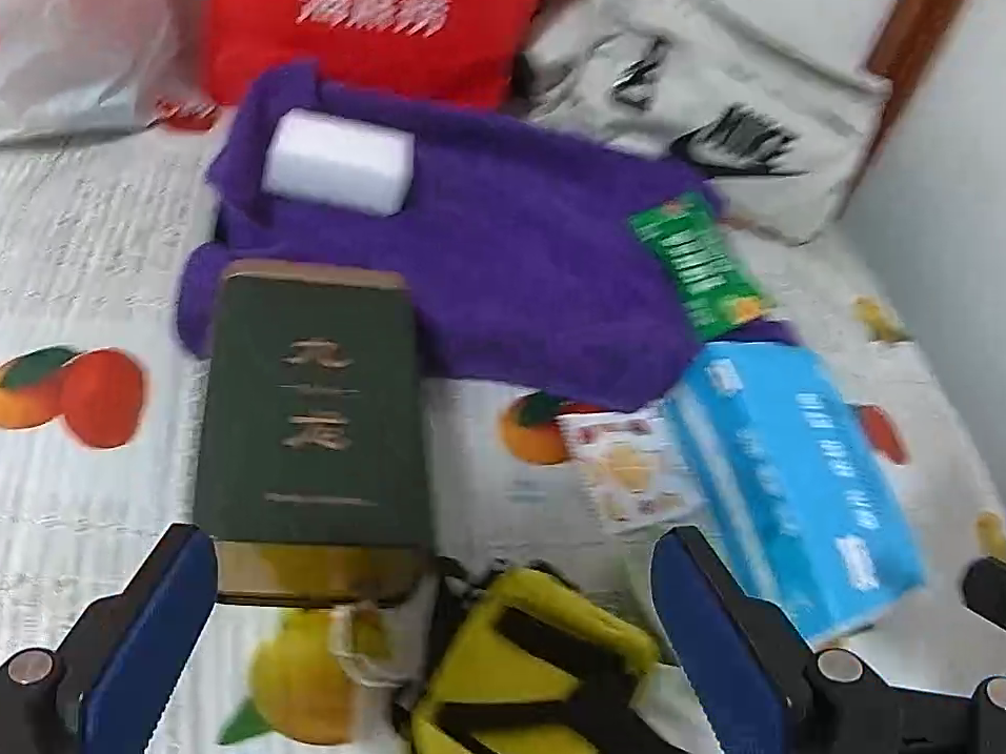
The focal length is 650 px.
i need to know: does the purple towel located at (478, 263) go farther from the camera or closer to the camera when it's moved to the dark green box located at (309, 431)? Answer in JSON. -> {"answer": "closer"}
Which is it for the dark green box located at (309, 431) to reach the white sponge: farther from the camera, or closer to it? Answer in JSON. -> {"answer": "farther"}
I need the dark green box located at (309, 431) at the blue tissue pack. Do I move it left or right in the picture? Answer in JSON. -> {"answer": "right"}
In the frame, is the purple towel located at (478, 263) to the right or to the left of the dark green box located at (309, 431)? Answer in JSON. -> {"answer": "right"}
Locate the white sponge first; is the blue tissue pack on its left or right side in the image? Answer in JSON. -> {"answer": "right"}
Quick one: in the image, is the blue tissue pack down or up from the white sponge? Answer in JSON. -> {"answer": "down"}
